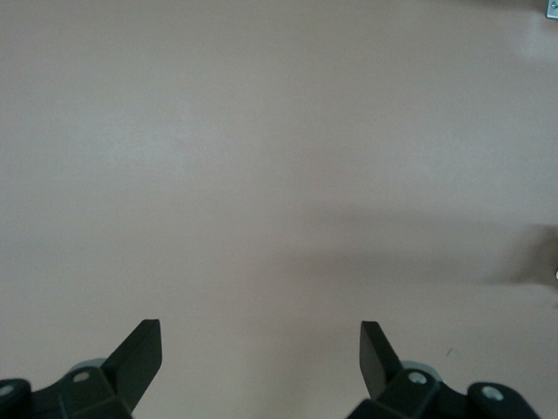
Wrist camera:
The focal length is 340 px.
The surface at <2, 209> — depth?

~59.8 centimeters.

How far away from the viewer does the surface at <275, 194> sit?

~62.0 centimeters.

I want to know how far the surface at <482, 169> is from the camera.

~63.5 centimeters.

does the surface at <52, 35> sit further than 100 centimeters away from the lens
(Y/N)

N.

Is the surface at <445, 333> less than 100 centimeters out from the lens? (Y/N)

Y.

